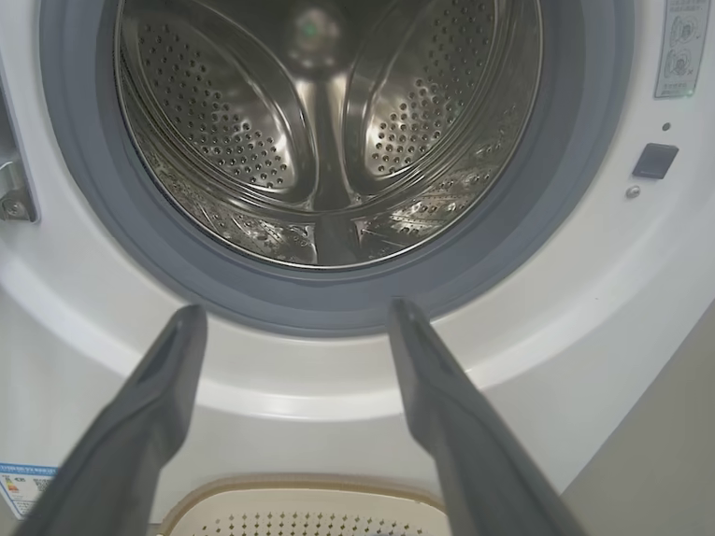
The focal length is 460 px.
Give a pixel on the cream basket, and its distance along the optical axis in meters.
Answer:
(292, 526), 0.448 meters

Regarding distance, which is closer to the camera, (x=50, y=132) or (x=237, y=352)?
(x=50, y=132)

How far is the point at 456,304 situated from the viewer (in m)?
0.35

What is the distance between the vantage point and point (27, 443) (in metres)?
0.36

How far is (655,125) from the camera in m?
0.27

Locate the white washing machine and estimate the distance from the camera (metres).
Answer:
[704, 264], 0.326 metres

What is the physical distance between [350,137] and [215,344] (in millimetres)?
336

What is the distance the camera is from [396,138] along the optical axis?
0.57m

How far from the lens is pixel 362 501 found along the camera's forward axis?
0.44m

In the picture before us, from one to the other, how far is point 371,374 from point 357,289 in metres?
0.08

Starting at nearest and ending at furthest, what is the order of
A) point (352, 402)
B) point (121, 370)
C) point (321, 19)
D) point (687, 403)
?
point (121, 370) → point (352, 402) → point (321, 19) → point (687, 403)

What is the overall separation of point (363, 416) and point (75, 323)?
0.23 m

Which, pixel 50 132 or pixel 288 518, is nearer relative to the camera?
pixel 50 132

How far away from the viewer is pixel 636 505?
0.60 meters

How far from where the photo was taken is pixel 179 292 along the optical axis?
304 mm

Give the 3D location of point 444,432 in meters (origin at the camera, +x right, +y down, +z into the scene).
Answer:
(0.014, 0.026, 0.077)

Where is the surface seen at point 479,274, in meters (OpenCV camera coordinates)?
(0.083, 0.004, 0.330)

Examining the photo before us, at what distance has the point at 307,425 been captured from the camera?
15.25 inches

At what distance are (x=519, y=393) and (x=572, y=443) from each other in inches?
4.12
